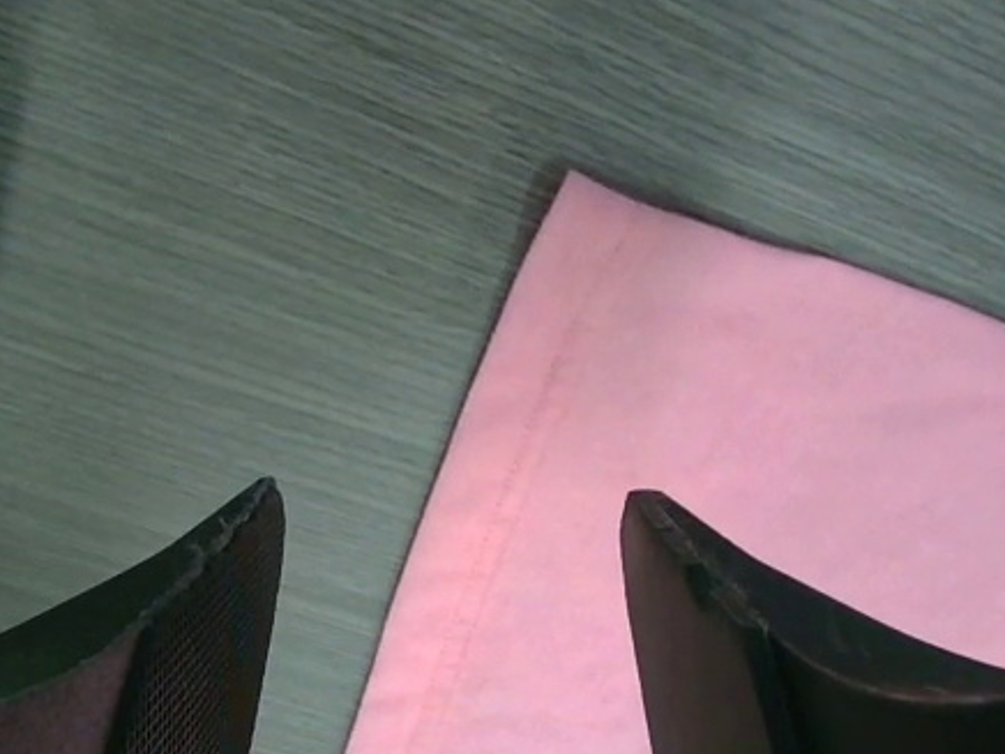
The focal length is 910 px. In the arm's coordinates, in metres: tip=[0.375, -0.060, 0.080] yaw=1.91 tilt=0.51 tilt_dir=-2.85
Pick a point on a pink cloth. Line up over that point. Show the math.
Pink cloth: pixel (996, 492)
Going straight down, the gripper lands at: (453, 371)
Error right in the picture ≈ 0.136 m
Error up in the picture ≈ -0.033 m
Picture right, in the arm's axes = (cos(yaw), sin(yaw)) = (cos(1.91), sin(1.91)) = (-0.333, 0.943)
Picture up, in the arm's axes = (-sin(yaw), cos(yaw)) = (-0.943, -0.333)
Move = error right · picture right + error up · picture up = 0.136 · (-0.333, 0.943) + (-0.033) · (-0.943, -0.333) = (-0.014, 0.139) m
Target = tip + move = (0.375, -0.060) + (-0.014, 0.139) = (0.361, 0.079) m
Length of the move = √((-0.014)² + 0.139²) = 0.140 m
Lined up before the move (within 0.02 m)? 0.140 ≥ 0.02, so no
